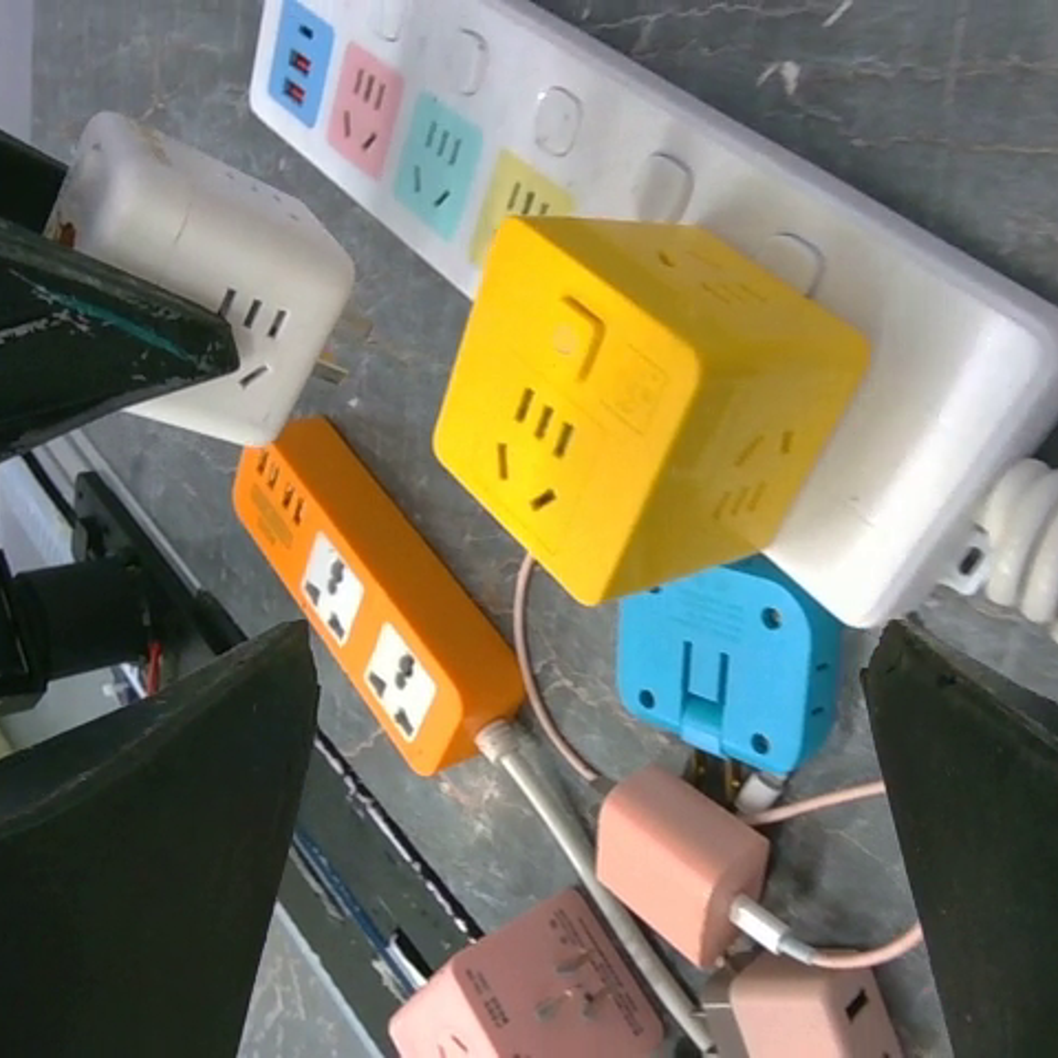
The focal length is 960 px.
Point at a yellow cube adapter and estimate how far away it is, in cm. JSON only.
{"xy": [655, 375], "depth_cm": 16.7}
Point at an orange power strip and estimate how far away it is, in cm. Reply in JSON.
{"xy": [402, 627], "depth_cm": 33.7}
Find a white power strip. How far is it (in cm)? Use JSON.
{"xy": [459, 109], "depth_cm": 27.7}
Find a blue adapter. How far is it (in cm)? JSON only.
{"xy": [726, 633], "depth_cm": 26.0}
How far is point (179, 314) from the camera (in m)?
0.21
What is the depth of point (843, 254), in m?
0.20
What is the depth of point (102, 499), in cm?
57.2
